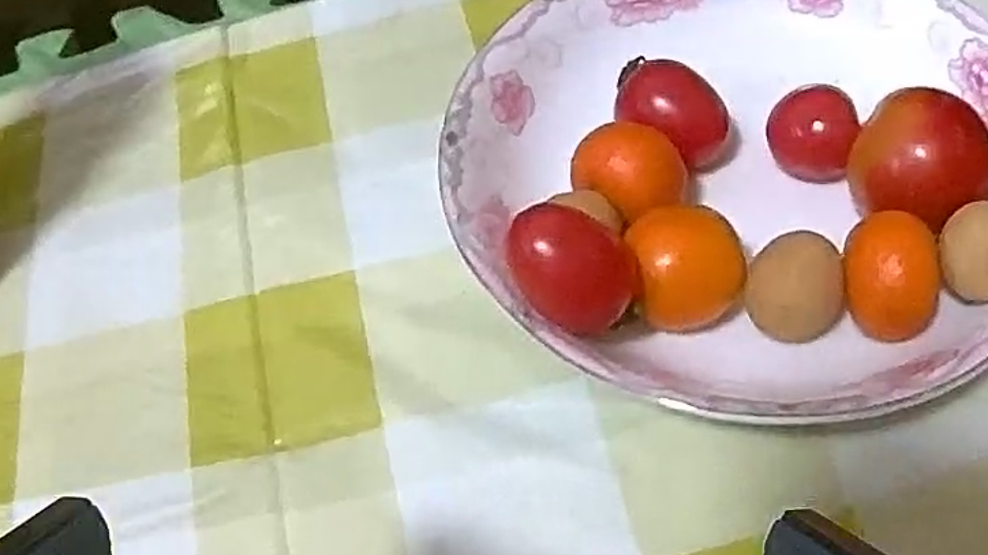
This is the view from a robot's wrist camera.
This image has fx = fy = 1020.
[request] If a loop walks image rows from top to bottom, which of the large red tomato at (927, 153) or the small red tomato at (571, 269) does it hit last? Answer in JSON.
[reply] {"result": "the small red tomato"}
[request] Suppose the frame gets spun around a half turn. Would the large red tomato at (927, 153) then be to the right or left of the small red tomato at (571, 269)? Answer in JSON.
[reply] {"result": "left"}
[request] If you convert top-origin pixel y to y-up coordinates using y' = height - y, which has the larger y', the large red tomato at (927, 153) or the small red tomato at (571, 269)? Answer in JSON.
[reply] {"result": "the large red tomato"}
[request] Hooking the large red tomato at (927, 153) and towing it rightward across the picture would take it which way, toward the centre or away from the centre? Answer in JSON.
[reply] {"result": "away from the centre"}
